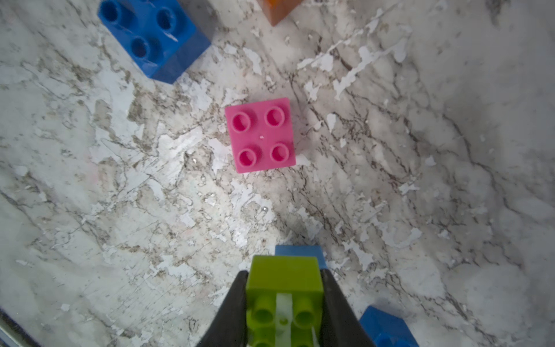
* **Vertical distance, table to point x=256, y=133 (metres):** 0.019
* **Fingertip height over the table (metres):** 0.038
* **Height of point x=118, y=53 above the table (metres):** 0.000
